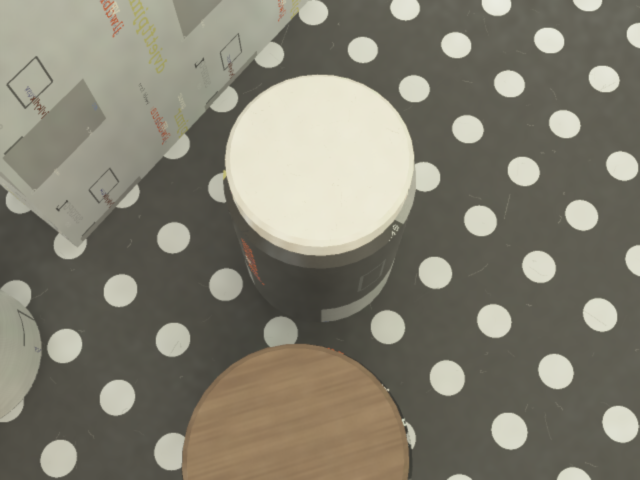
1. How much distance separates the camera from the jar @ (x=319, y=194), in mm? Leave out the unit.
279
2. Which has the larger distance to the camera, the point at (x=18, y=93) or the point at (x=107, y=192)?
point at (x=107, y=192)
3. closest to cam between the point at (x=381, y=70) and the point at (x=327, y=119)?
point at (x=327, y=119)
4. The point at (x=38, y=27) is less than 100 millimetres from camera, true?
No
